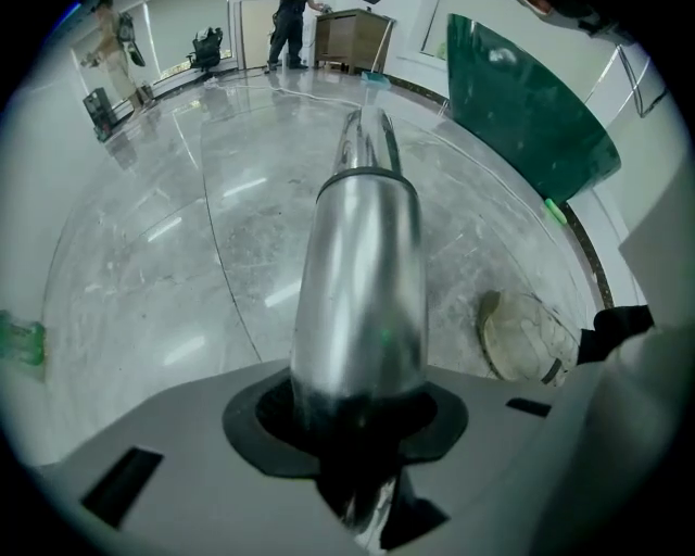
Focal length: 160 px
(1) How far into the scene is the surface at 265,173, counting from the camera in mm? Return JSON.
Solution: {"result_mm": 216}
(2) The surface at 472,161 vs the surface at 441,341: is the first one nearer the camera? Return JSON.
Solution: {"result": false}
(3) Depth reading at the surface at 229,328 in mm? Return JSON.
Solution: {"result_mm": 129}
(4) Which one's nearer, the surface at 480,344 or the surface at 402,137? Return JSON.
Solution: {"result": "surface at 480,344"}
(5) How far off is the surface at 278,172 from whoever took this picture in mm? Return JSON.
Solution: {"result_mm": 221}
